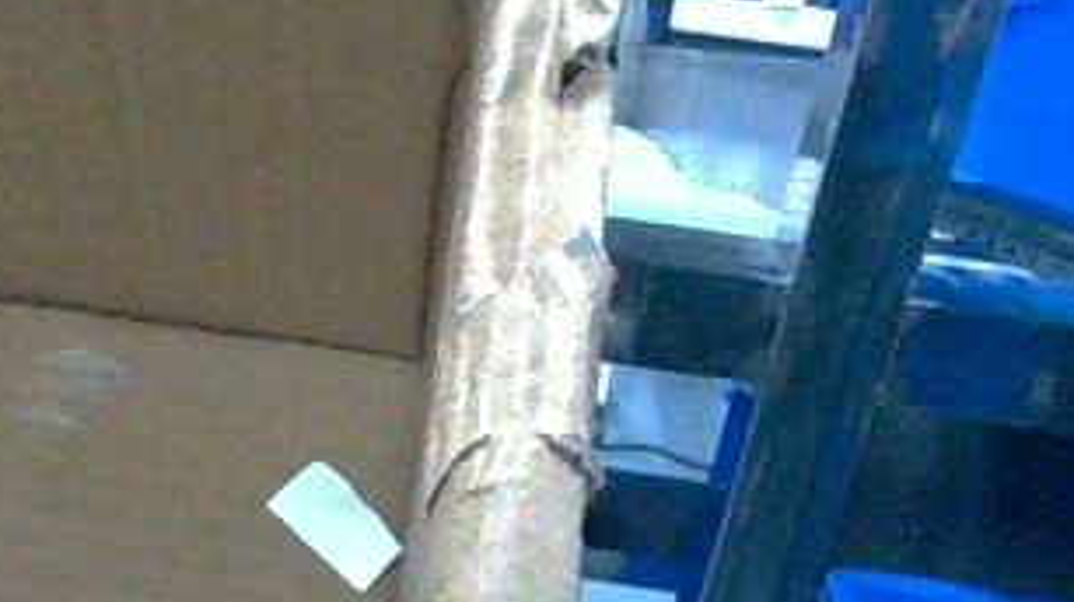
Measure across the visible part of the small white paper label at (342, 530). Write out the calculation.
Actual size: about 3.0 cm
Endpoints: (291, 479), (385, 573)
Size in pixels = sqrt((385 - 291)^2 + (573 - 479)^2) = 133 px
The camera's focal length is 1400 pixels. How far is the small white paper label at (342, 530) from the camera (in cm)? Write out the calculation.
Distance from the camera = focal length * actual size / size in pixels = 1400 * 3.0 / 133 = 31.6 cm
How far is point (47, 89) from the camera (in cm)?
27.1
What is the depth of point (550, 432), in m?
0.088
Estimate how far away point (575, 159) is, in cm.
9.8
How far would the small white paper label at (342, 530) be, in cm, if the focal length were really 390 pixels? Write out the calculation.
Distance from the camera = focal length * actual size / size in pixels = 390 * 3.0 / 133 = 8.8 cm
